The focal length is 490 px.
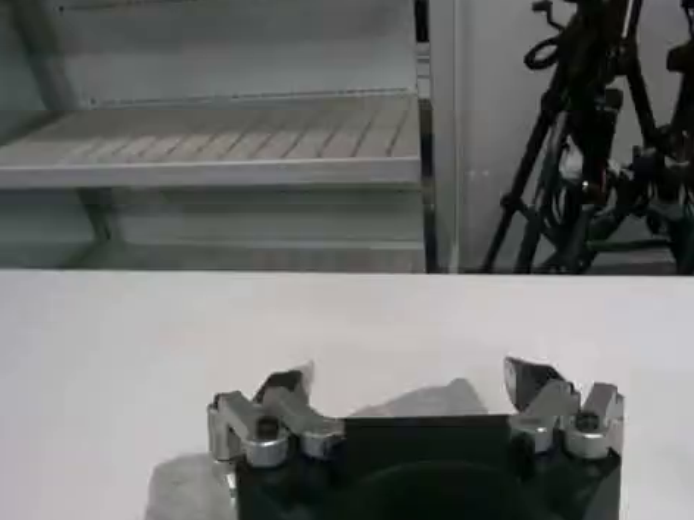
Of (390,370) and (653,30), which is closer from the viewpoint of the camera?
(390,370)

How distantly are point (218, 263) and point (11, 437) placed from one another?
1.081 m

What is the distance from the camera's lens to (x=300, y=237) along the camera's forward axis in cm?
128.1

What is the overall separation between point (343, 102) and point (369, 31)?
0.495ft

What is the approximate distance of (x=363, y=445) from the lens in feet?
0.452

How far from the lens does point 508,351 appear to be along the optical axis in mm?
293

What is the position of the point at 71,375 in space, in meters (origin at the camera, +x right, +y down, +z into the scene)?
(-0.180, 0.076, 0.337)

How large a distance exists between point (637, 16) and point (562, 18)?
410mm

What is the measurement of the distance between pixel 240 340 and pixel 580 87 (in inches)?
23.28

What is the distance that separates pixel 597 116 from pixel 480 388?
541 mm

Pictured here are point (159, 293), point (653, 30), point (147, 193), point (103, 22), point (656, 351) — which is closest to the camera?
point (656, 351)

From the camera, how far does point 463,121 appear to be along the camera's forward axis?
111.5 centimetres

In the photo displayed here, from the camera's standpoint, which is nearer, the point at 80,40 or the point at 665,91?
the point at 665,91

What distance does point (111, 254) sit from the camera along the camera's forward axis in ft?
4.568

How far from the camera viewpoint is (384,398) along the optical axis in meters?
0.277

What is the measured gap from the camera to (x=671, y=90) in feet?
3.249

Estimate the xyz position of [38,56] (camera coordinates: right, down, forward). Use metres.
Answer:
(-0.703, -0.467, 1.206)

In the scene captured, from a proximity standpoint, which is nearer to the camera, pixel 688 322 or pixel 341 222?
pixel 688 322

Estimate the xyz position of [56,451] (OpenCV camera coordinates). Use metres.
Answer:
(-0.160, 0.107, 0.284)

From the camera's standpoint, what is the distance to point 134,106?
4.070ft

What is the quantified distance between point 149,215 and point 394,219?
0.665 meters

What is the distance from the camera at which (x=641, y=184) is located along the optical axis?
0.785m

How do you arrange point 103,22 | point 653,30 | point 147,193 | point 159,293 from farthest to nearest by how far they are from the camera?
point 147,193, point 103,22, point 653,30, point 159,293
